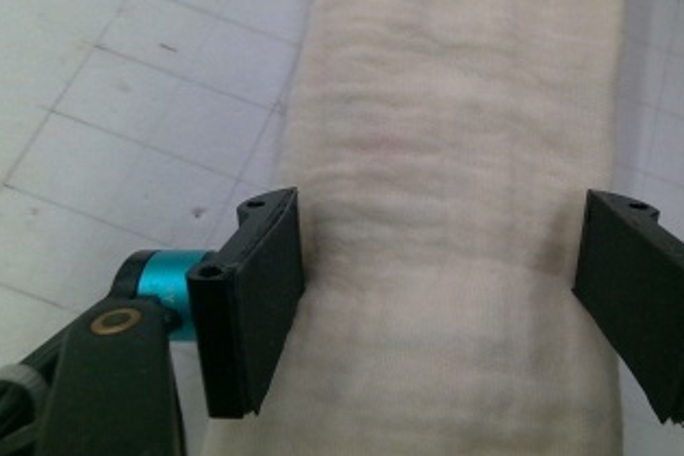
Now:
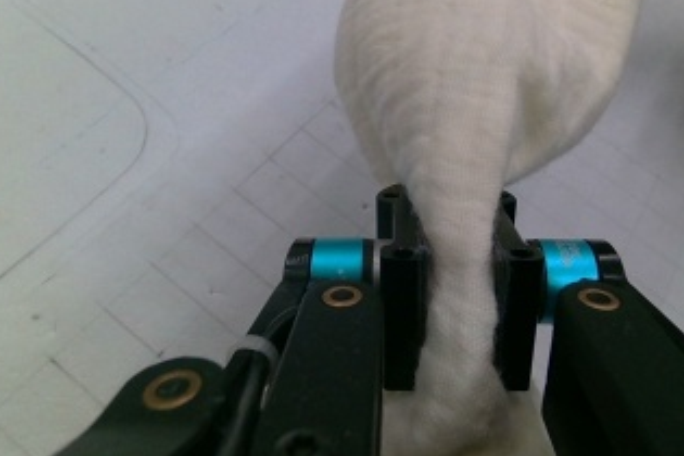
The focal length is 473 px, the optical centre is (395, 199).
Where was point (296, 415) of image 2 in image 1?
on the gripper
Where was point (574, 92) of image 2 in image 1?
moved
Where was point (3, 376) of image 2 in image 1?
out of view
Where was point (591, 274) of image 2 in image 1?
on the gripper
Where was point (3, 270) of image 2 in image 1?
out of view
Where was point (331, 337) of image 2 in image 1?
on the gripper
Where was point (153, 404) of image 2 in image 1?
on the gripper
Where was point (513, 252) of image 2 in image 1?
on the gripper
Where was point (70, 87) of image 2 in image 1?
out of view
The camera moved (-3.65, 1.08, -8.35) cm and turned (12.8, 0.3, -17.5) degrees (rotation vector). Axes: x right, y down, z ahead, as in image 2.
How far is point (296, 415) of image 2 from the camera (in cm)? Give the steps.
Match in image 1: it moves with the camera, so can't triangulate
Estimated depth ~ 5.0 cm
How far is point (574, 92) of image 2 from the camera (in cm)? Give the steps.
Match in image 1: it moved, so can't triangulate
Estimated depth ~ 11.6 cm
